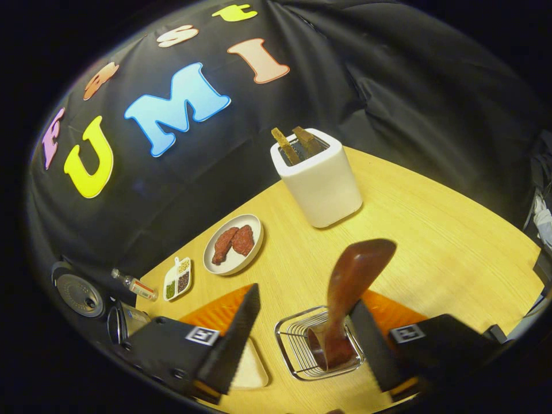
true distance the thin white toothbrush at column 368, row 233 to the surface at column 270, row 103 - can't see any thin white toothbrush
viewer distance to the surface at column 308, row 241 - 354mm
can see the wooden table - 1
